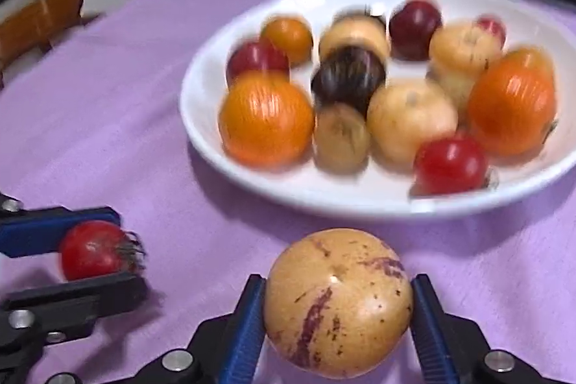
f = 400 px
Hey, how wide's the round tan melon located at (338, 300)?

The round tan melon located at (338, 300) has a width of 1.6 in.

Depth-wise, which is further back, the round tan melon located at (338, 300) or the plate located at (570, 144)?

Between the plate located at (570, 144) and the round tan melon located at (338, 300), the one that lies farther from the camera is the plate.

